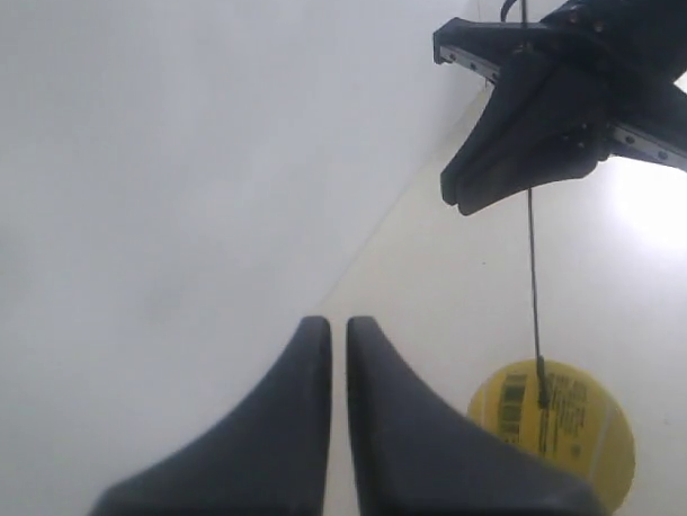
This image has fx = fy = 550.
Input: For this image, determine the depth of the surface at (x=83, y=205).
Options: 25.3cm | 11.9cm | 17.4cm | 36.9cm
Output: 36.9cm
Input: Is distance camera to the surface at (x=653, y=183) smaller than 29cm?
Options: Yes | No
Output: No
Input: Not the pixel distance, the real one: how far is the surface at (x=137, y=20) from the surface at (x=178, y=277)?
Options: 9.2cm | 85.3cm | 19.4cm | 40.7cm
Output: 19.4cm
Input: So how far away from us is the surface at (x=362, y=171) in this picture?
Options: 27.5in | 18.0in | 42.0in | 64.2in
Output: 27.5in
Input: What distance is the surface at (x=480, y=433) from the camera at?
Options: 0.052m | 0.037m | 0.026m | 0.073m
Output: 0.073m
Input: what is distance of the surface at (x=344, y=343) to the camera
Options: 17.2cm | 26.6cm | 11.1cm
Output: 11.1cm
